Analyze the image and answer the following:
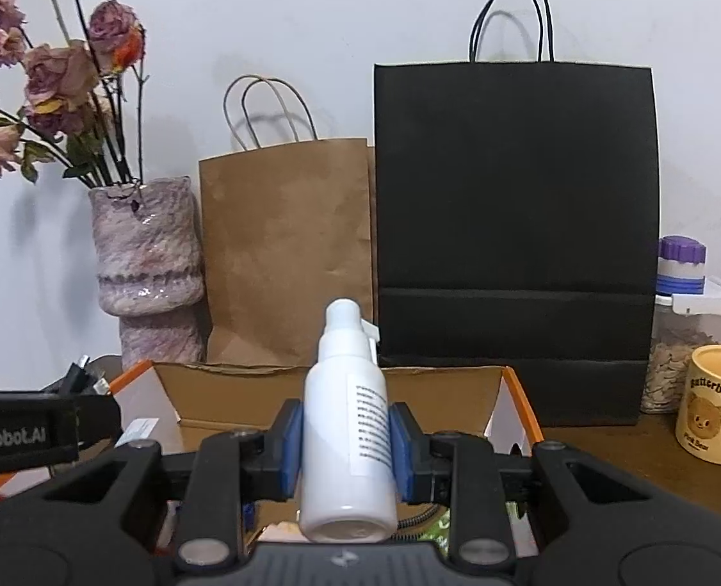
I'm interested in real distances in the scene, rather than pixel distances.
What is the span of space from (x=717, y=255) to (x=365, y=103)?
447 mm

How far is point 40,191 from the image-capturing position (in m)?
0.64

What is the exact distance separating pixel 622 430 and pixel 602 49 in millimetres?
395

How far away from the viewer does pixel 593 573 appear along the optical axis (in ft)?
0.16

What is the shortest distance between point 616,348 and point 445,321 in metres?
0.16

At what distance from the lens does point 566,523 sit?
0.06 m

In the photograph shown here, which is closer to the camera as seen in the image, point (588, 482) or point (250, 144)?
point (588, 482)

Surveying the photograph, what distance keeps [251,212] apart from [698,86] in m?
0.53

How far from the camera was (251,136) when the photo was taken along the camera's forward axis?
536 millimetres

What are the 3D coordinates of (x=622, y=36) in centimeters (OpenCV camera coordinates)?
(28.9, -28.3, 41.0)

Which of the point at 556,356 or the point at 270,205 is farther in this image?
the point at 270,205

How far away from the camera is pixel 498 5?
0.44 metres

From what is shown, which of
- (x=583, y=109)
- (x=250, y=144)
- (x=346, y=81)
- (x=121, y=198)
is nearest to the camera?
(x=583, y=109)

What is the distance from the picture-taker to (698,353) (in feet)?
1.15

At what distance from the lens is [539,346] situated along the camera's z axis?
0.40m

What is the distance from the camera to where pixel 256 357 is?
51.5 cm

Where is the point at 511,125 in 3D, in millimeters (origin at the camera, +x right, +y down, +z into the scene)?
(128, -141, 369)

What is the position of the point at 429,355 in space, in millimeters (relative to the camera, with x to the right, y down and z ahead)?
(62, 56, 427)

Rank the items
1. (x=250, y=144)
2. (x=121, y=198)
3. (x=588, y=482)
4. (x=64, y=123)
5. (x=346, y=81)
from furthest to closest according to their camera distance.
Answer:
(x=250, y=144) > (x=346, y=81) > (x=121, y=198) > (x=64, y=123) > (x=588, y=482)

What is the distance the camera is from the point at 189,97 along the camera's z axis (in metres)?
0.54

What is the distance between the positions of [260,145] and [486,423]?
0.39 meters

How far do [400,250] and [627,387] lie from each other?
24.8 centimetres
